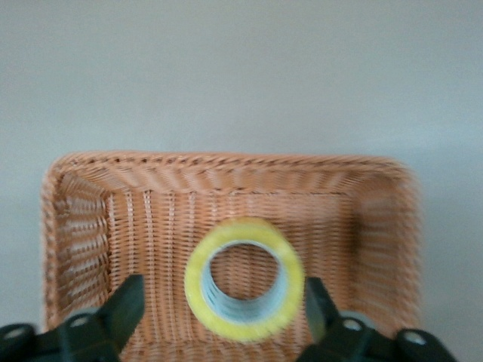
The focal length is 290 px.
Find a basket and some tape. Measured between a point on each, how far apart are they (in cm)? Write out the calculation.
Basket: at (227, 162), depth ≈ 27.0 cm
Tape: at (227, 326), depth ≈ 28.0 cm
Offset in the image plane ≈ 15.6 cm
Depth offset = 28.0 - 27.0 = 1.0 cm
Straight-line distance = √(offset in the image plane² + depth offset²) = √(15.6² + 1.0²) = 15.6 cm
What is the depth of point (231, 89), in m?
0.325
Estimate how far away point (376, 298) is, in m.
0.300
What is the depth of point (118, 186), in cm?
30.9
